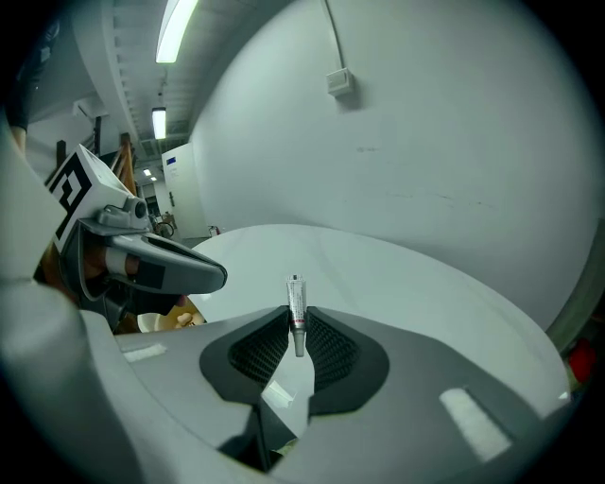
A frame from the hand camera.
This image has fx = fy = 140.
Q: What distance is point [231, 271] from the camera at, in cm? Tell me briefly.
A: Depth: 36cm.
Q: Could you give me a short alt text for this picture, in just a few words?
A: Fisheye view of grippers at a white table
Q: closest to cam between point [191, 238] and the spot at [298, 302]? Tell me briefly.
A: The spot at [298, 302], by the look of it.
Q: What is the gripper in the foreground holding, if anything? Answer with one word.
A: Tube
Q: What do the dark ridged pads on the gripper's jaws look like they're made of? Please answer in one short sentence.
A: They look like they're made of black rubber or a similar soft plastic.
